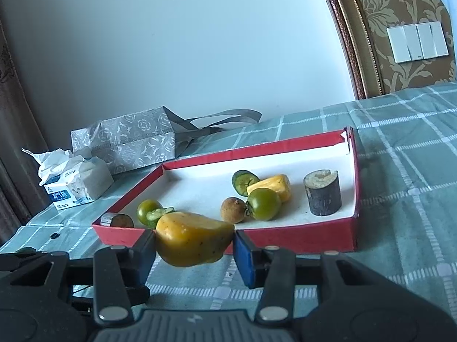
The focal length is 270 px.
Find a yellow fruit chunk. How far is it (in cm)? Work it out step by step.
Position in the image: (194, 243)
Endpoints: (156, 232), (226, 250)
Apparent span = sqrt((226 - 156)^2 + (250 - 232)^2) = 72 px
Physical span ≈ 3.5 cm
Depth = focal length * physical span / apparent span = 270 * 3.5 / 72 = 13.1 cm
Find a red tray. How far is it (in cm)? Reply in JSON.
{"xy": [295, 238], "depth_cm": 20.0}
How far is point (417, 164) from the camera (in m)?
0.236
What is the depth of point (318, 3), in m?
0.571
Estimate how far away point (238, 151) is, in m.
0.402
